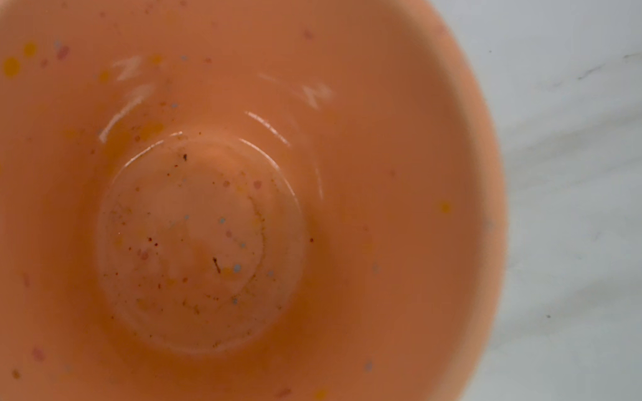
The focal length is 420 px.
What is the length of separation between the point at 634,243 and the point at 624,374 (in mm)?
59

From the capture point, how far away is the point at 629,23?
0.284m

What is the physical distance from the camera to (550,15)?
0.269 m

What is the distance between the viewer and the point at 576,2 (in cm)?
27.6

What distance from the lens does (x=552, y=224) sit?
0.244 meters

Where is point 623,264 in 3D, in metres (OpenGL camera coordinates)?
(0.139, -0.031, -0.251)

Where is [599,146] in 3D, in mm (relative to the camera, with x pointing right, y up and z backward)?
(132, 23, -262)

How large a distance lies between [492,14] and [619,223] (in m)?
0.116

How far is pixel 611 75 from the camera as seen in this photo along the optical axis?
0.896 ft

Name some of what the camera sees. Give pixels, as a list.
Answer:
- peach mug (196, 198)

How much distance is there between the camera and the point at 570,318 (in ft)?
0.775

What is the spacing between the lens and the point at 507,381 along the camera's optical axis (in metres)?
0.219

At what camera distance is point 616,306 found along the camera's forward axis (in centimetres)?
24.5
